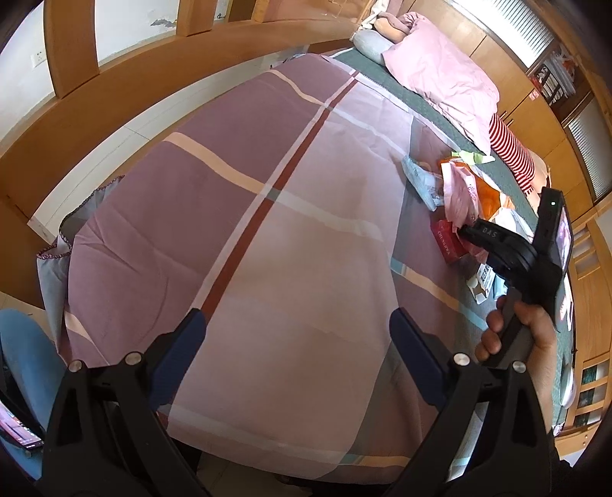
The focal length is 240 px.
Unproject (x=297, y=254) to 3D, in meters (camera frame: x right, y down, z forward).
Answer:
(0.001, 0.007, 0.198)

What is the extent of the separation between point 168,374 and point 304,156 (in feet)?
0.789

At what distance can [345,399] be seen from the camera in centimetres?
15.8

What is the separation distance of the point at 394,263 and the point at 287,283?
4.63 inches

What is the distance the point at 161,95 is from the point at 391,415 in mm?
392

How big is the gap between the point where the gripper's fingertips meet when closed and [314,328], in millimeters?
56

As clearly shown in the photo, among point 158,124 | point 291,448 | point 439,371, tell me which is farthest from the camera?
point 158,124

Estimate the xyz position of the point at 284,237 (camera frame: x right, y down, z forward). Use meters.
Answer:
(-0.011, -0.007, 0.200)

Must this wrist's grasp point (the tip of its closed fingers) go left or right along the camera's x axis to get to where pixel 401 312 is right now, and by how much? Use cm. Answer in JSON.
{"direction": "right", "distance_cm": 5.0}

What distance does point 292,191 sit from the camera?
8.79 inches

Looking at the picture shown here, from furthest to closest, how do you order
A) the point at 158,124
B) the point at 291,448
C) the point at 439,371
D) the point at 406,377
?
1. the point at 158,124
2. the point at 406,377
3. the point at 291,448
4. the point at 439,371

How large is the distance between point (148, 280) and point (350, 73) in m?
0.545

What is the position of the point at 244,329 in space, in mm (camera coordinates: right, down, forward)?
(-37, 60, 159)

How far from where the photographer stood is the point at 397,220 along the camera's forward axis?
0.257 meters

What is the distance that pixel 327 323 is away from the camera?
0.181 metres

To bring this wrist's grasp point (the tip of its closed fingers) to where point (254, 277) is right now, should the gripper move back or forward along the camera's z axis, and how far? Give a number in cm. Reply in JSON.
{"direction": "forward", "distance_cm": 4.7}

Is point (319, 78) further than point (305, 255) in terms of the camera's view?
Yes

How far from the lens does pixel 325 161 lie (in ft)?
0.843

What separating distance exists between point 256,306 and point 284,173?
0.133 metres

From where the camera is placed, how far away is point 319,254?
8.07 inches

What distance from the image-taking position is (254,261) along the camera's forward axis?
18.3 cm

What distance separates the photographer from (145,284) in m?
0.143

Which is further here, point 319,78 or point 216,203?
point 319,78

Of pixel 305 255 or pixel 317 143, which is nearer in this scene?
pixel 305 255

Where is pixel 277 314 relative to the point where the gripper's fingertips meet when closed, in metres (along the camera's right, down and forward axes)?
(-0.014, 0.017, 0.041)

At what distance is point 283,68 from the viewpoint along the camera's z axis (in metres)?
0.308

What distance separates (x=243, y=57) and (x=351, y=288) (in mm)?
344
